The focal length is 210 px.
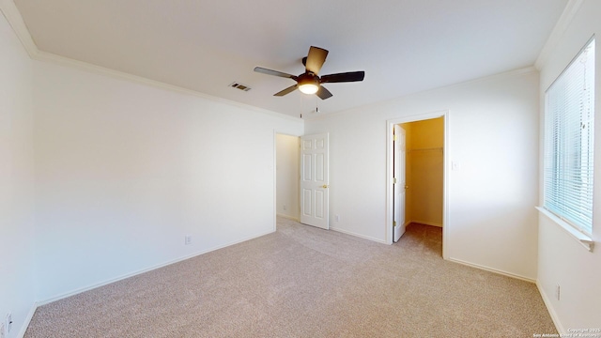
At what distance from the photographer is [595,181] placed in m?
1.19

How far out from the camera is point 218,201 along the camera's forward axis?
3.29 meters

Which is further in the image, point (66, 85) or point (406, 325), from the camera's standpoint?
point (66, 85)

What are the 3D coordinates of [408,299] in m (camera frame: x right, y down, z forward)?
(1.05, 1.27, 2.03)

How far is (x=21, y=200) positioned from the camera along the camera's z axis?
5.55ft

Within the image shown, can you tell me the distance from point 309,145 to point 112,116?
10.3ft

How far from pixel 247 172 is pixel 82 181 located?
2023mm

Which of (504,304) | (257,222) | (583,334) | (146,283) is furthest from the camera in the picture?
(257,222)

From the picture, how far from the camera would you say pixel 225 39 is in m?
1.79

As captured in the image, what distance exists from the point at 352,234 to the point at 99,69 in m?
4.20

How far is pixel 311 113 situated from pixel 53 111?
3387 millimetres

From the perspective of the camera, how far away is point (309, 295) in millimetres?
2109

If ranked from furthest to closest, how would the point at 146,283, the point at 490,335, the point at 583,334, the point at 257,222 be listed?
1. the point at 257,222
2. the point at 146,283
3. the point at 490,335
4. the point at 583,334

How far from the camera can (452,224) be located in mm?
2822

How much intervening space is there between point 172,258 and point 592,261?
3.84 meters

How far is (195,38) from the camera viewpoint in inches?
70.0

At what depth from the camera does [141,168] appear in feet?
8.37

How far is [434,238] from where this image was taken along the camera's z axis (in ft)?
12.1

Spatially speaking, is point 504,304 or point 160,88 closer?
point 504,304

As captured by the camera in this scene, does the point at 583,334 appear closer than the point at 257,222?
Yes

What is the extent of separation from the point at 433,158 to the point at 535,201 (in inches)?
95.2

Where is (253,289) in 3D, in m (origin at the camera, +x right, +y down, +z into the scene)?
(-0.50, 1.28, 2.21)

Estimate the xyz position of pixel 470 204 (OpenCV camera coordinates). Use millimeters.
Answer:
(2187, 452, 2682)
